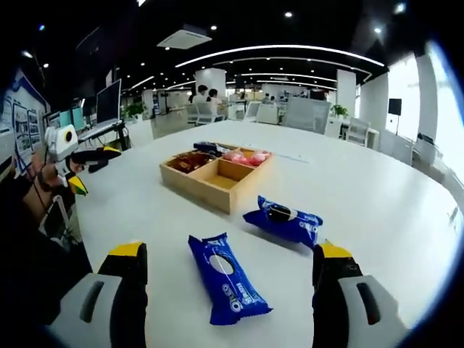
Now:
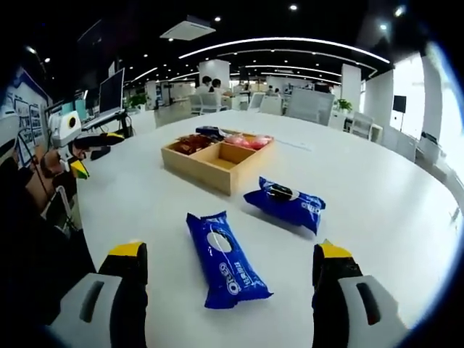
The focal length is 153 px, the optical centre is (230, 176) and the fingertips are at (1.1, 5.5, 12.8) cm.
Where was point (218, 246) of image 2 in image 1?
[221, 268]
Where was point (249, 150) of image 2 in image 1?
[247, 167]
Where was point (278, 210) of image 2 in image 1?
[277, 229]
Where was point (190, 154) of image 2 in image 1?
[188, 172]
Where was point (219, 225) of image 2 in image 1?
[221, 248]
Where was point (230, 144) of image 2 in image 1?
[228, 161]
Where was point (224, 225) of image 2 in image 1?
[225, 247]
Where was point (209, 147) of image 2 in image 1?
[207, 164]
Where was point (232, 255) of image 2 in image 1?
[234, 276]
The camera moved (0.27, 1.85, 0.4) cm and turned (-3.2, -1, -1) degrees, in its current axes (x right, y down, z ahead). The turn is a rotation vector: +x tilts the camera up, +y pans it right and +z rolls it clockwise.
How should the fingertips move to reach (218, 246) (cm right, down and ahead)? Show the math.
Same point in image 1: (221, 268)
Lens distortion: too large to triangulate
Depth by eye ~ 13.3 cm
Right of the camera ~ -1.1 cm
Down from the camera ~ 6.5 cm
Offset = (right, down, depth) - fingertips = (-1.1, 6.5, 13.3) - (1.1, 5.5, 12.8) = (-2.2, 1.0, 0.5) cm
Would the fingertips close on that exact spot? maybe
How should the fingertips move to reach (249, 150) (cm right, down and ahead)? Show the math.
Same point in image 1: (247, 167)
Lens distortion: small
Without the rotation = (247, 167) rotated by (3.2, 1, 1) degrees = (250, 159)
Disparity in y = 159 - 150 = 9 px, too small to triangulate
Depth by eye ~ 31.4 cm
Right of the camera ~ 3.9 cm
Down from the camera ~ -5.5 cm
Offset = (right, down, depth) - fingertips = (3.9, -5.5, 31.4) - (1.1, 5.5, 12.8) = (2.8, -11.0, 18.6) cm
Would the fingertips close on that exact spot? no
